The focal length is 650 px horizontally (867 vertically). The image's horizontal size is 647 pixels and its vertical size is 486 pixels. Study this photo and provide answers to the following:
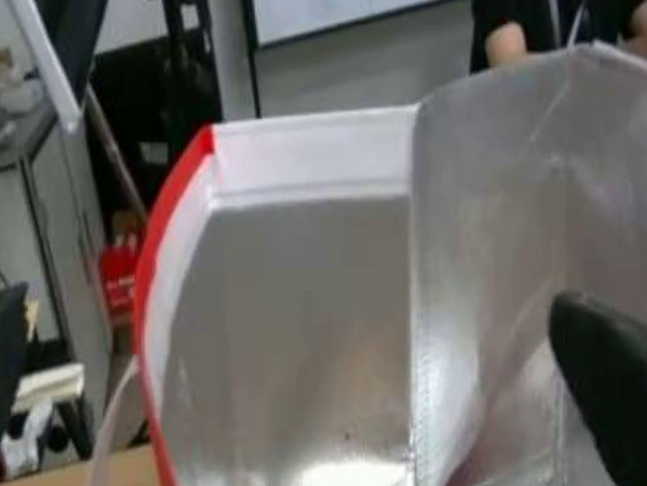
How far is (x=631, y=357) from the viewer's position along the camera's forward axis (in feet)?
0.34

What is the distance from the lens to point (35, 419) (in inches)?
40.60

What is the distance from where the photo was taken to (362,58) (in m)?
2.83

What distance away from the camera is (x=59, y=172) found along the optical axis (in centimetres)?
199.1

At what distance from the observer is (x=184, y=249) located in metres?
0.28

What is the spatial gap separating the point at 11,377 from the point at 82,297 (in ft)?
6.90

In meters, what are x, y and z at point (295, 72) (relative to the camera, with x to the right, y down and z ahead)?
(-0.127, -0.535, 2.765)

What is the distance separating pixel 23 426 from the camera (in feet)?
3.37

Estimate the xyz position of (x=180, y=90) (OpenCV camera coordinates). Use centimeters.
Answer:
(-42.2, -33.6, 188.2)

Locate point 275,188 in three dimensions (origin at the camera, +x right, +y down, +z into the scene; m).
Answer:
(-0.024, -0.019, 0.309)

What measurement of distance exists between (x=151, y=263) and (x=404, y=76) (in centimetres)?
273.6

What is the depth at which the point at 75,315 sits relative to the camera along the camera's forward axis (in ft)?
6.34

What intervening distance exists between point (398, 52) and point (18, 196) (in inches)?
69.13

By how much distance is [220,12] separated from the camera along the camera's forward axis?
8.094 feet

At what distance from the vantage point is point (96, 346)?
216.5cm
